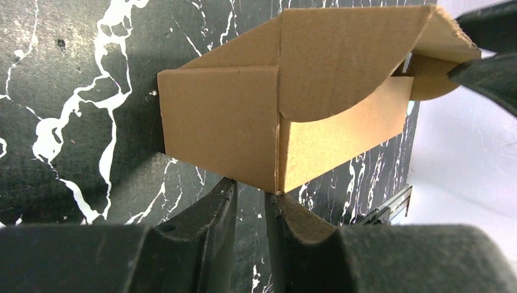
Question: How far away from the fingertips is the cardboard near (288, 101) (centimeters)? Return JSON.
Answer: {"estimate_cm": 6.6}

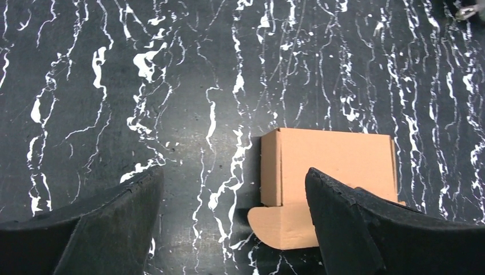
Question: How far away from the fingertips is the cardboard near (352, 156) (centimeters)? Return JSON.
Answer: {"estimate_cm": 23.1}

